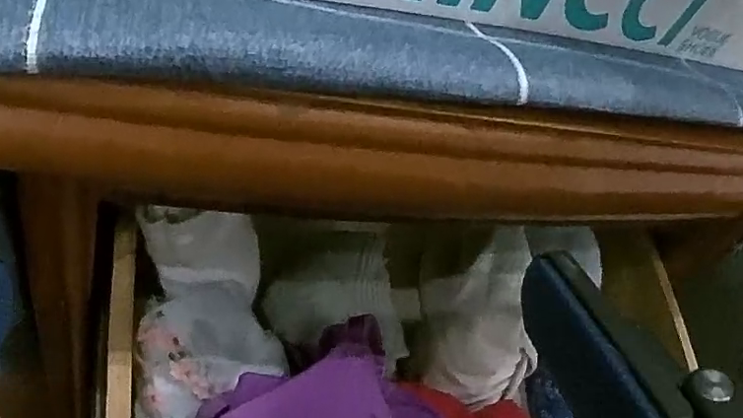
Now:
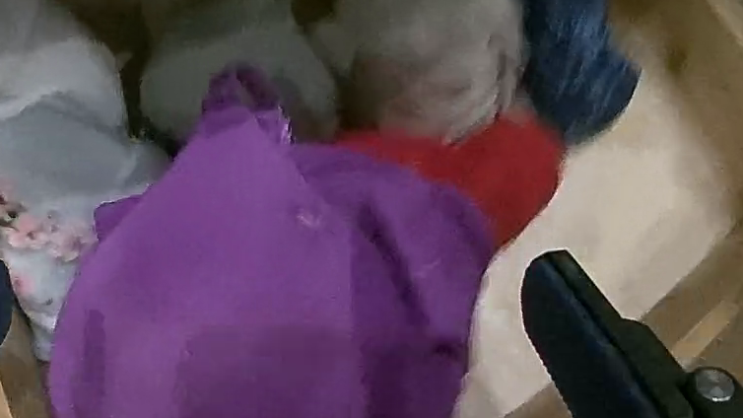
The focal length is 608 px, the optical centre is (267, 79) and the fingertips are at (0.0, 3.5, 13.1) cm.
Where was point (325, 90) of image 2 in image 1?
[397, 343]
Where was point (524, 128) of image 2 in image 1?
[517, 413]
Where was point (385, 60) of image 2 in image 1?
[446, 338]
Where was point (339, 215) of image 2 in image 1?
out of view
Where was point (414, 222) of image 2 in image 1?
out of view
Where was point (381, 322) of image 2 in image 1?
out of view
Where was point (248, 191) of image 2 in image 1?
[349, 399]
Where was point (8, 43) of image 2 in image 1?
[210, 233]
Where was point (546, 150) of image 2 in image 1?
out of view
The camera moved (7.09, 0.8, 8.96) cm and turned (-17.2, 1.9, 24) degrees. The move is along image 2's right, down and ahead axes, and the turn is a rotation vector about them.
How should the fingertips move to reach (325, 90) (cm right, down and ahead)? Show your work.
Match in image 1: (397, 343)
Lens distortion: too large to triangulate
Depth by eye ≈ 24.7 cm
Right of the camera = (x − centre x) × depth ÷ focal length = (325 − 267) × 24.7 ÷ 608 = 2.4 cm
Down from the camera = (y − centre y) × depth ÷ focal length = (90 − 79) × 24.7 ÷ 608 = 0.4 cm
Offset = (right, down, depth) − fingertips = (2.4, 0.4, 24.7) − (0.0, 3.5, 13.1) = (2.4, -3.1, 11.6) cm
Between the fingers? no
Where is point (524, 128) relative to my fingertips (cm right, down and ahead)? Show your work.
Match in image 1: (517, 413)
Lens distortion: too large to triangulate
Depth by eye ≈ 22.4 cm
Right of the camera ≈ 10.1 cm
Down from the camera ≈ 1.9 cm
Offset = (right, down, depth) − fingertips = (10.1, 1.9, 22.4) − (0.0, 3.5, 13.1) = (10.1, -1.6, 9.3) cm
Between the fingers? no
